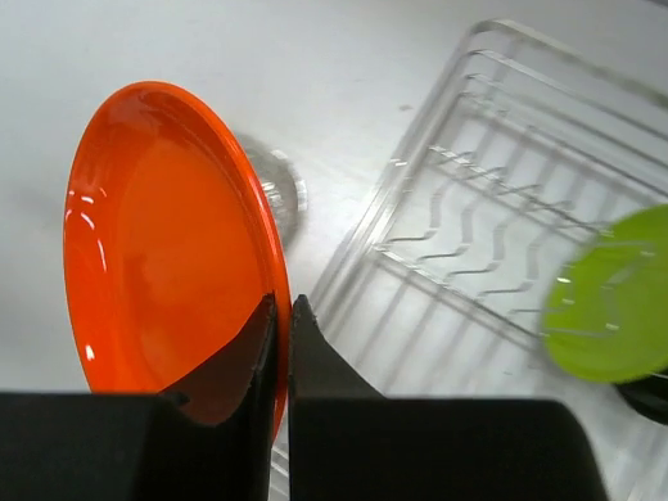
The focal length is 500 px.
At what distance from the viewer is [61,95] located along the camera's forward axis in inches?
20.32

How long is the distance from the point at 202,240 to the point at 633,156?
17.77 inches

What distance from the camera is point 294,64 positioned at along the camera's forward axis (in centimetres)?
51.4

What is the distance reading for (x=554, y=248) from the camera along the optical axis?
1.535 feet

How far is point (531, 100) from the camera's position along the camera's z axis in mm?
496

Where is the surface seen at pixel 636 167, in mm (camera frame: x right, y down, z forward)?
(281, -77, 478)

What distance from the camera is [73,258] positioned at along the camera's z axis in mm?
224

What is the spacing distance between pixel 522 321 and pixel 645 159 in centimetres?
19.4

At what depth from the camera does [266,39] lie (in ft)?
1.71

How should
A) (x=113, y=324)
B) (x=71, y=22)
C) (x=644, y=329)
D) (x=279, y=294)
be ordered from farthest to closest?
(x=71, y=22), (x=644, y=329), (x=113, y=324), (x=279, y=294)

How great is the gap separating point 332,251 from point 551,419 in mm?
443

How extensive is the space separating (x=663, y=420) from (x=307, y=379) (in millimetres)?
372

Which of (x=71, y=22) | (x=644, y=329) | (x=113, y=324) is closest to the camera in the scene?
(x=113, y=324)

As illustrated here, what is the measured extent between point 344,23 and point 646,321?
0.39 metres

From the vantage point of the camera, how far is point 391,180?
487 millimetres

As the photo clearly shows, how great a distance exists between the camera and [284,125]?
50.2 cm

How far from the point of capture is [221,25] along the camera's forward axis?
0.53 meters

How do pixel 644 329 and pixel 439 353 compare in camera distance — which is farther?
pixel 439 353

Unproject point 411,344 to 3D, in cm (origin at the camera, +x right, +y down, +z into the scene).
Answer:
(6.9, 8.5, 45.6)

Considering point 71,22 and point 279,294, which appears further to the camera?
point 71,22

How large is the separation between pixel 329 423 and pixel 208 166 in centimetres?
15.5

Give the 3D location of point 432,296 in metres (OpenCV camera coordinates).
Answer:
(0.089, 0.042, 0.464)

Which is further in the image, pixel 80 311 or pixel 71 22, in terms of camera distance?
pixel 71 22
